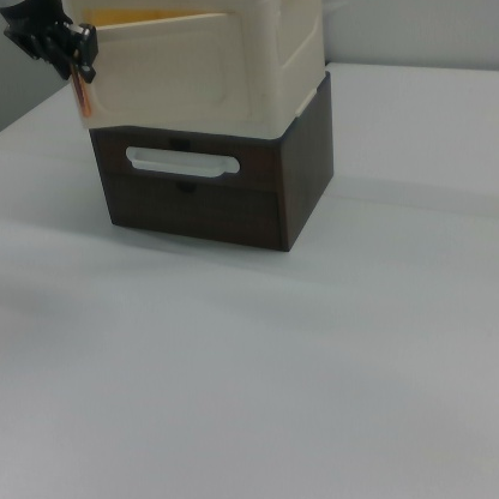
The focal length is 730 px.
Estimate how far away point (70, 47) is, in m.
0.98
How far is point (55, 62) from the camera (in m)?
1.03
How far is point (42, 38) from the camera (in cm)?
97.2
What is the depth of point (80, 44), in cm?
95.0
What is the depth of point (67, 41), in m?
0.96
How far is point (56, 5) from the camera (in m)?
0.92
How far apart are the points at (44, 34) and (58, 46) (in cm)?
2.3
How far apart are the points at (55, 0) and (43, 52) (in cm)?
9.3
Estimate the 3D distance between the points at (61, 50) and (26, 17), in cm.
8.1
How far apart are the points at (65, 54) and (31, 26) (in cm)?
7.3
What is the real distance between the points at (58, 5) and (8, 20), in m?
0.07
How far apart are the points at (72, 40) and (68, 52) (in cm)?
2.3
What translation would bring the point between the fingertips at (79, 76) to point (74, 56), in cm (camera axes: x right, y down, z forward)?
0.5, -1.4, -6.4
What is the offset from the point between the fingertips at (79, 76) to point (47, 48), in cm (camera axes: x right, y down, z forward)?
-3.5, -2.8, -5.2
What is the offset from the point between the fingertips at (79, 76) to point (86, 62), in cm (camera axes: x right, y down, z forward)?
2.1, -0.5, -6.6
